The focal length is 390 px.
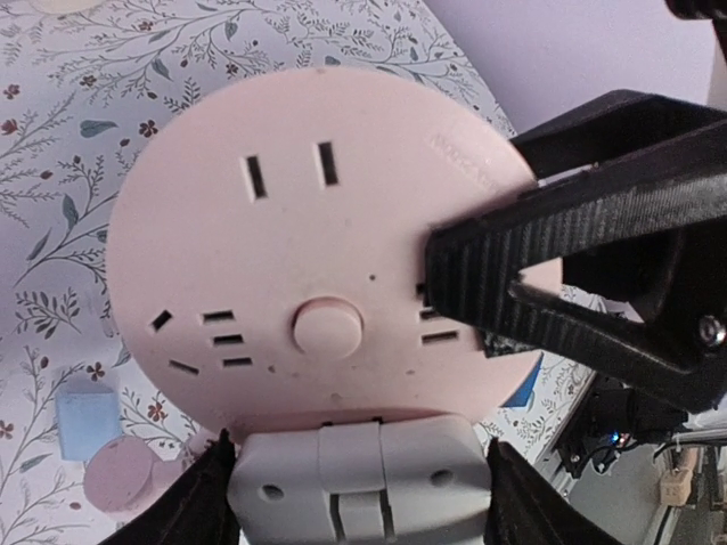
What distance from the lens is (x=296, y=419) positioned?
0.299 ft

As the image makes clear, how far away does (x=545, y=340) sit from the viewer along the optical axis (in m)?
0.071

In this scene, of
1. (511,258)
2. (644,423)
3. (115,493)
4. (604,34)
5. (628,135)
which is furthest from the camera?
(604,34)

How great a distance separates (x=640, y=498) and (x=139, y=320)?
0.784 meters

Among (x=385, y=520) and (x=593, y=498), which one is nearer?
(x=385, y=520)

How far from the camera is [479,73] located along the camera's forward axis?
58.9 cm

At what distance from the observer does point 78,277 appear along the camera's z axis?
0.721 ft

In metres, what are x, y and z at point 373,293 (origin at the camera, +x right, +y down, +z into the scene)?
(0.002, 0.004, 0.073)

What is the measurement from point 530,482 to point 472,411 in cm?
2.5

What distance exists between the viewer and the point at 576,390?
44.8 cm

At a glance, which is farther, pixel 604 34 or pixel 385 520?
pixel 604 34

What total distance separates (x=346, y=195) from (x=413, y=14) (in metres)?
0.598

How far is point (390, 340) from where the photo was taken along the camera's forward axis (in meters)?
0.079

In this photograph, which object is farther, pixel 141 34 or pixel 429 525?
pixel 141 34

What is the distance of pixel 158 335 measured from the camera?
0.257ft

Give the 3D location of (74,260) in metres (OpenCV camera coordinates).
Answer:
(-0.203, -0.008, 0.221)

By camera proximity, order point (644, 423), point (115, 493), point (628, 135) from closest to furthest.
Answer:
point (628, 135)
point (115, 493)
point (644, 423)

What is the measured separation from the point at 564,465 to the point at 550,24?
623 mm

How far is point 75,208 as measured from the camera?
0.229 metres

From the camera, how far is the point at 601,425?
422 mm

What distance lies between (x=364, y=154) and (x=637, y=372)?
7.1cm

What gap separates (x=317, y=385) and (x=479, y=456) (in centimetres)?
4.1

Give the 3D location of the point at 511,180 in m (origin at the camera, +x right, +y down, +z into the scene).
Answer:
(0.025, -0.016, 0.062)
